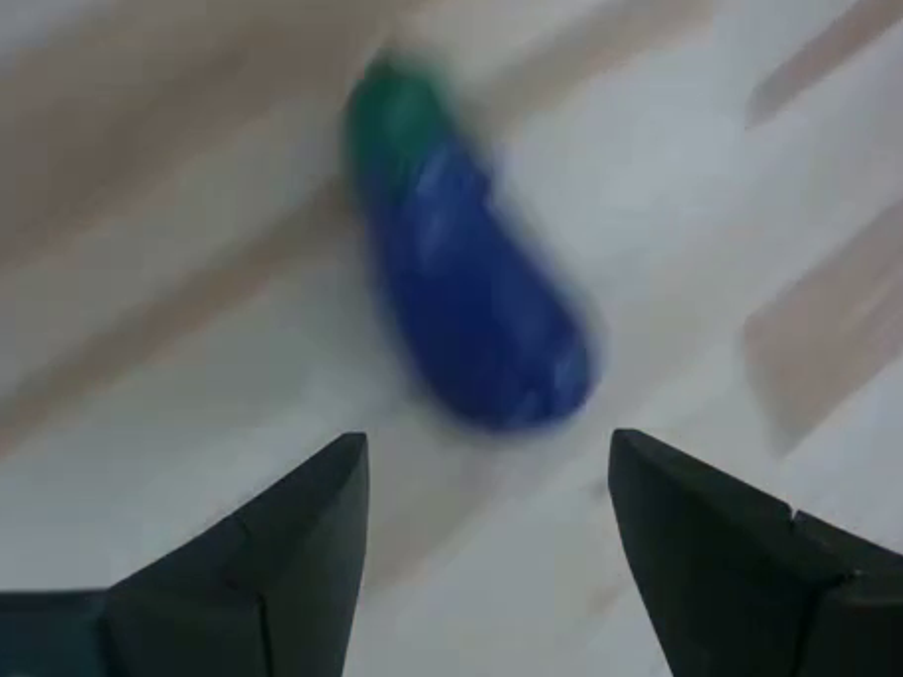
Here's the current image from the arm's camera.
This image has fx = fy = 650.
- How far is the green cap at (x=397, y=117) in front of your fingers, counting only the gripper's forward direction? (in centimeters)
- 1.1 centimeters
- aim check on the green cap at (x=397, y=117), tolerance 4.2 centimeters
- no
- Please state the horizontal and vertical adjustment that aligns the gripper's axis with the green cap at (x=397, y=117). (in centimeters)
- 1.6 centimeters left, 5.3 centimeters up
